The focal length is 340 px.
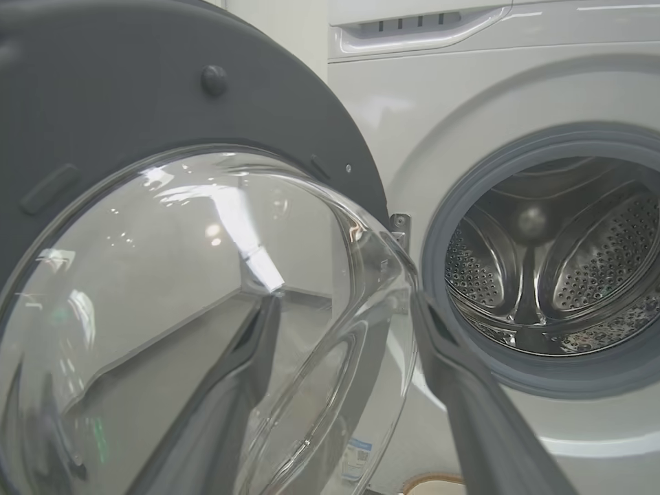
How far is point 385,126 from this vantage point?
40.4cm

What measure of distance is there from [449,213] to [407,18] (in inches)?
9.06

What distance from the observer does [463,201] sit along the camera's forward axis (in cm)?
39.7

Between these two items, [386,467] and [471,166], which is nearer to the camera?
[471,166]

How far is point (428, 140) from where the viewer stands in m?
0.393

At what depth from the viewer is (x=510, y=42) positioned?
341 millimetres

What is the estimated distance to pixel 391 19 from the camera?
0.387 m

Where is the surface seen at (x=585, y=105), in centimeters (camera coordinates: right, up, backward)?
(25.4, 14.1, -32.7)

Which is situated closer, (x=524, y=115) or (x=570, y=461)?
(x=524, y=115)

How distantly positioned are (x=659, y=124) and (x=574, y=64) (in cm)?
9.7

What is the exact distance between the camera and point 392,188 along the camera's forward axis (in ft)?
1.397

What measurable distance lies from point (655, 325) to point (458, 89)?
35.0cm

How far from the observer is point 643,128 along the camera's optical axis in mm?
308

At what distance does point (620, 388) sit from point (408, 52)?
18.30 inches

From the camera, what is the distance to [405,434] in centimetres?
51.3

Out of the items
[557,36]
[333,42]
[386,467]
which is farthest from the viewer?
[386,467]

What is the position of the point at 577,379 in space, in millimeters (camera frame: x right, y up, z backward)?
(304, -163, -415)

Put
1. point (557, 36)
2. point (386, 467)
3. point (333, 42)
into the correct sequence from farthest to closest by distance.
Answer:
point (386, 467)
point (333, 42)
point (557, 36)

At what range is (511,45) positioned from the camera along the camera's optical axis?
341mm

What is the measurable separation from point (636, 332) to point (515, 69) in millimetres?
337

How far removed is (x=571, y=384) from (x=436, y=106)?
1.235 feet

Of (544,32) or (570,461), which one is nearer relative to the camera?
(544,32)

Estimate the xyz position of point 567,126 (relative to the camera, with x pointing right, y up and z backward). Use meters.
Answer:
(0.242, 0.123, -0.338)
